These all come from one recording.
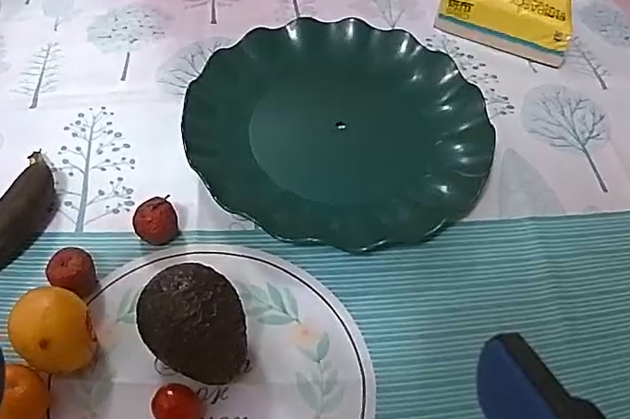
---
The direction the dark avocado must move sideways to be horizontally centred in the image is right.
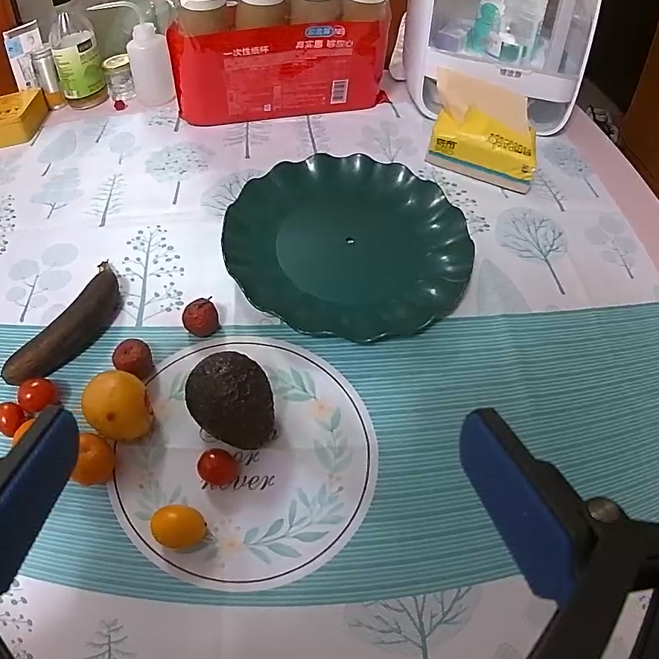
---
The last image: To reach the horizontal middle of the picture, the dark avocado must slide right.
